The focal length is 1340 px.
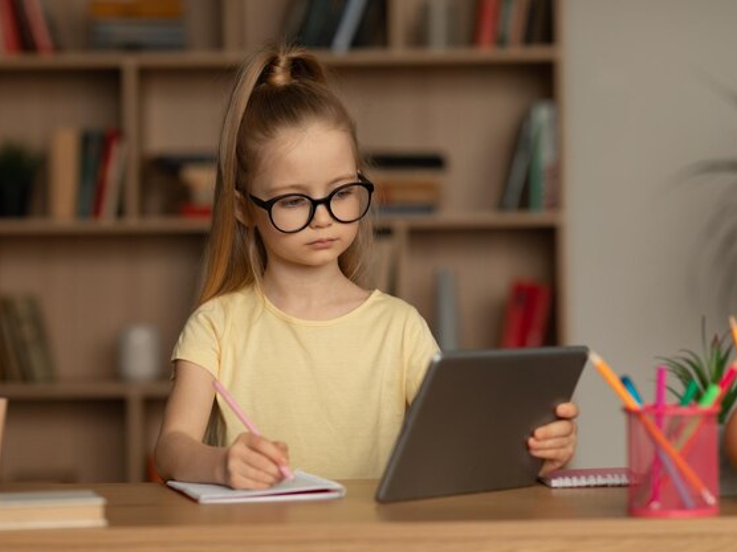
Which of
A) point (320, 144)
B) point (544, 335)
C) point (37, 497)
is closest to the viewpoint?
point (37, 497)

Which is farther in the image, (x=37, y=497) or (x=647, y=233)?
(x=647, y=233)

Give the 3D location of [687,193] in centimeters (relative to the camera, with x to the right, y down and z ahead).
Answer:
(95, -24, 398)

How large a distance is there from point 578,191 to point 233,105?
2381 mm

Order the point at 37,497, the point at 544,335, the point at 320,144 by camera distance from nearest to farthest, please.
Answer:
the point at 37,497 → the point at 320,144 → the point at 544,335

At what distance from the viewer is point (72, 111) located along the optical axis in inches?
159

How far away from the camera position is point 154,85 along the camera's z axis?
4031 mm

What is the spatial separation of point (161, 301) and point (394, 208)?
79 centimetres

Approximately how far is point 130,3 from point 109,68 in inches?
7.7

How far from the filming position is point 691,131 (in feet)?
13.1

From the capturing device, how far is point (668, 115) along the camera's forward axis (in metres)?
4.01

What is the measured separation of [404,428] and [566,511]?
0.54ft

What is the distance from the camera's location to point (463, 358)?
1215mm

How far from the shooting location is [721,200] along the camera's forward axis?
3.97m

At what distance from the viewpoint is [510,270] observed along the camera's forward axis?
3979 millimetres

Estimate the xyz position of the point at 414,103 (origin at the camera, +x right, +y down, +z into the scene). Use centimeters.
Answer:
(14, -52, 400)

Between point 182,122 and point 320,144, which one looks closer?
point 320,144

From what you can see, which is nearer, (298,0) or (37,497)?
(37,497)

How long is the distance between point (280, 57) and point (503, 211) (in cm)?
207

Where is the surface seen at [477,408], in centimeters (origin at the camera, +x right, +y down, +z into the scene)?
(10, 13, 127)

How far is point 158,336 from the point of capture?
158 inches

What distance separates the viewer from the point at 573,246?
13.2 feet

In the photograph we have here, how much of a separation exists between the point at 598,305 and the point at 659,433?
2881mm
